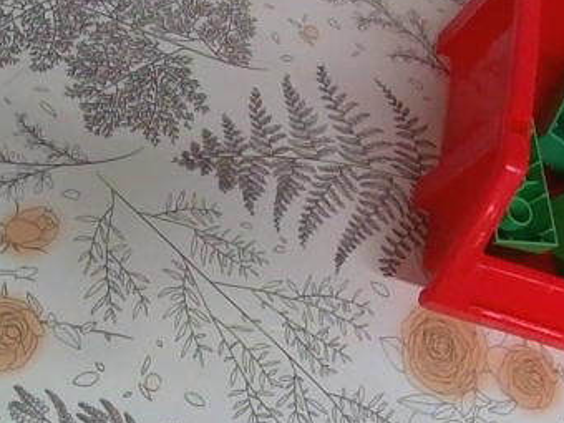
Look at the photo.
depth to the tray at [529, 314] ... 0.26 m
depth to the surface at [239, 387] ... 0.25 m
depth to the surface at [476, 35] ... 0.30 m
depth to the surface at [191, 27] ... 0.30 m
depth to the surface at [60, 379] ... 0.23 m
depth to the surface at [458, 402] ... 0.27 m
